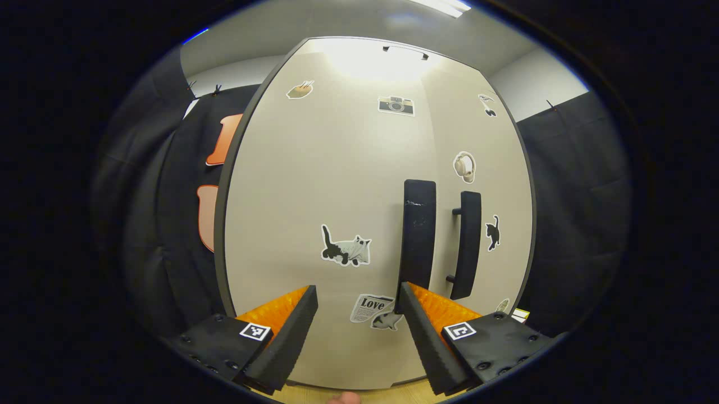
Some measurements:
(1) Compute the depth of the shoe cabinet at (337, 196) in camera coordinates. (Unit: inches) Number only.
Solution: 7.6
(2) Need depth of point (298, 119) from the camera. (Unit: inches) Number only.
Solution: 8.1
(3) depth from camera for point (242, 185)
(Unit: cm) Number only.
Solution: 18.8
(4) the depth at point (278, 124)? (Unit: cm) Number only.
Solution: 20.4
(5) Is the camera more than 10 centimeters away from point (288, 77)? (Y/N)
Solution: Y
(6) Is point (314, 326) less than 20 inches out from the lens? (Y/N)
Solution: Y
